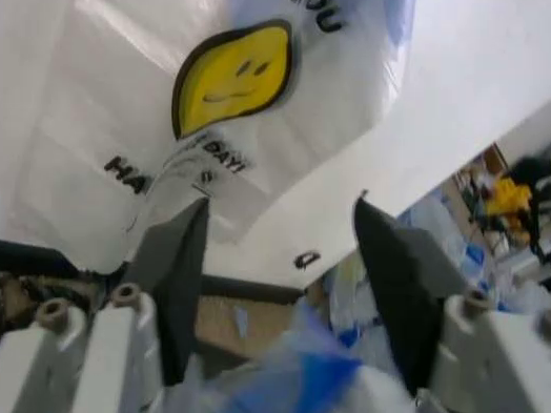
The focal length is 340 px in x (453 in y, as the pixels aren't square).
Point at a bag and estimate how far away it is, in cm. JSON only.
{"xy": [215, 84], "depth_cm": 26.8}
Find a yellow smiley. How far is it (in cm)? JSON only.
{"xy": [236, 75], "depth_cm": 27.9}
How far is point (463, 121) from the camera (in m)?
0.524
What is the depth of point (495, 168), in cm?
372.4
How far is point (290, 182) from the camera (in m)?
0.431
